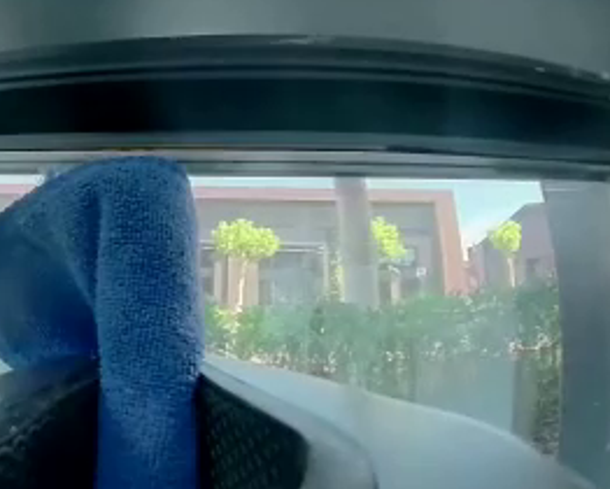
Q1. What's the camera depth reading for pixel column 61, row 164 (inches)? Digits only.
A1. 5.9

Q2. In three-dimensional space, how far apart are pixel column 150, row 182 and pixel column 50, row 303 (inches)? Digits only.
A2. 2.0

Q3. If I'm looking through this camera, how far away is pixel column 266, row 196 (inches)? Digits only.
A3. 7.9

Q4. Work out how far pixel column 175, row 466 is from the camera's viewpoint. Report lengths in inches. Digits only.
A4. 3.2

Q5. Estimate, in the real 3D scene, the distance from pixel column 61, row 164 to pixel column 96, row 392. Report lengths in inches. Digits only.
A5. 5.2

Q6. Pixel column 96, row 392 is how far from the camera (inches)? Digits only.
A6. 3.1

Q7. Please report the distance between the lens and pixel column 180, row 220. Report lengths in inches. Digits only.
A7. 3.7

